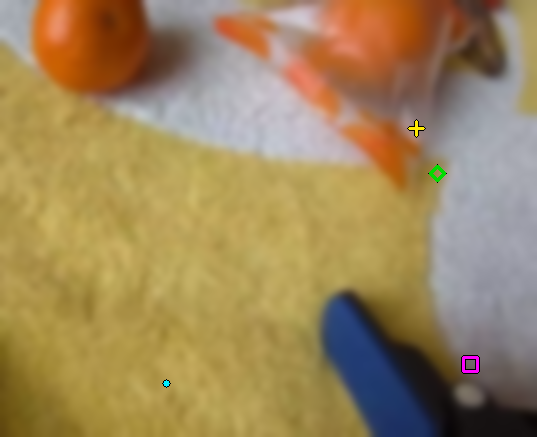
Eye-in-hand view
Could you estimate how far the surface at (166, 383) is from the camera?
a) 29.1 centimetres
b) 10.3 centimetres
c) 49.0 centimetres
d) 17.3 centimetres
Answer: b
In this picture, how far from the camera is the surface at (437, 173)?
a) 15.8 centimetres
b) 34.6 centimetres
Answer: a
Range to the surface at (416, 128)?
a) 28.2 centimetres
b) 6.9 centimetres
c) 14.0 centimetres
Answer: c
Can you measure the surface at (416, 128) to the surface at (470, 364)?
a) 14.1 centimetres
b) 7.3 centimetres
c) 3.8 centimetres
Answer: b
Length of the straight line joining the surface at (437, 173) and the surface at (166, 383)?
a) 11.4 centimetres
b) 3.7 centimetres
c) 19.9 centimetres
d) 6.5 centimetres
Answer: a
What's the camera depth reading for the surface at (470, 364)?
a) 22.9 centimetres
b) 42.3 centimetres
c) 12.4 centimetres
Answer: c
